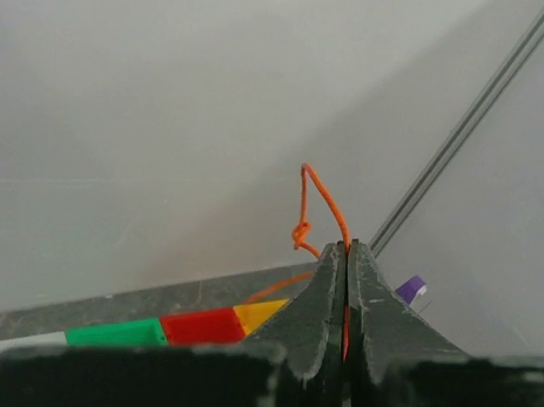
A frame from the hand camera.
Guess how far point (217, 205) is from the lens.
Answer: 83.8 centimetres
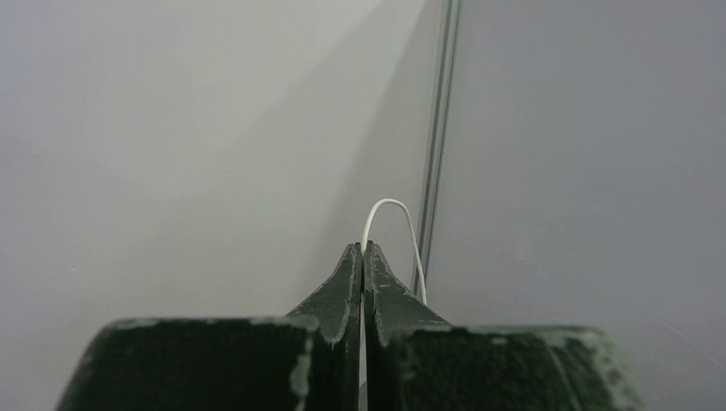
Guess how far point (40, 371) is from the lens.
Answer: 31.4 centimetres
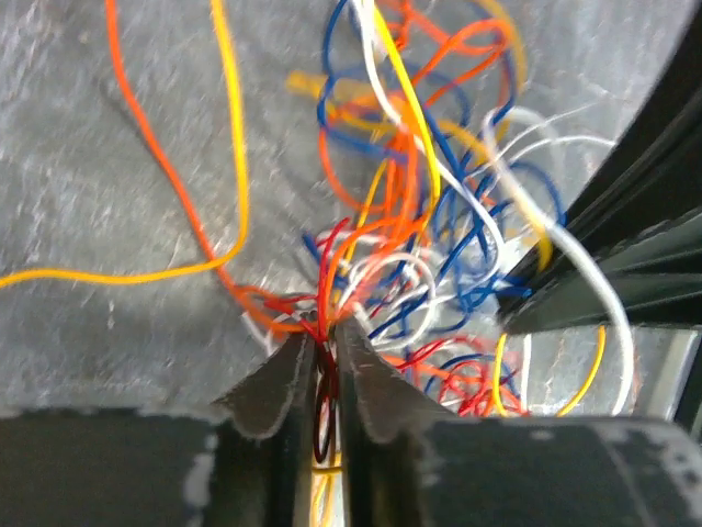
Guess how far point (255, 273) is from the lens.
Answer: 15.1 centimetres
